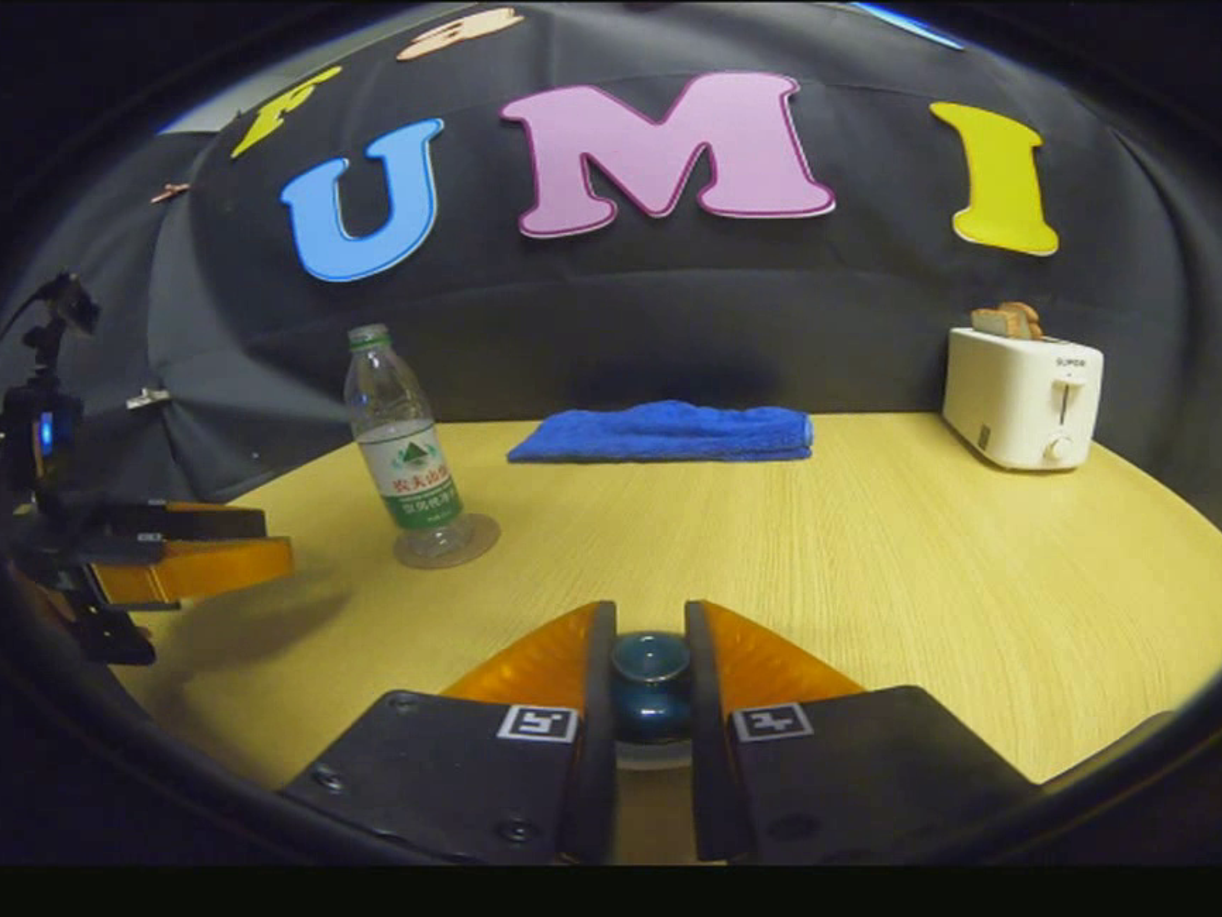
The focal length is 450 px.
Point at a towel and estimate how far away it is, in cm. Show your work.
Position in the image: (666, 432)
Edge pixels: (531, 433), (813, 430)
Apparent size = √((813 - 531)² + (433 - 430)²) = 282 px
Real size ≈ 39.0 cm
Depth = focal length × real size / apparent size = 450 × 39.0 / 282 = 62.2 cm
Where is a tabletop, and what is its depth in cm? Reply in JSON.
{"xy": [871, 548], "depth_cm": 32.9}
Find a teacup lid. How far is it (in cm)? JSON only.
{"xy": [649, 660], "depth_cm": 10.9}
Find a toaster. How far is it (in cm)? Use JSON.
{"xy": [1023, 397], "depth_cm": 35.6}
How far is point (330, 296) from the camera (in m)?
0.601
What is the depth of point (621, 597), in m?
0.314
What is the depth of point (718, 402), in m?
0.655
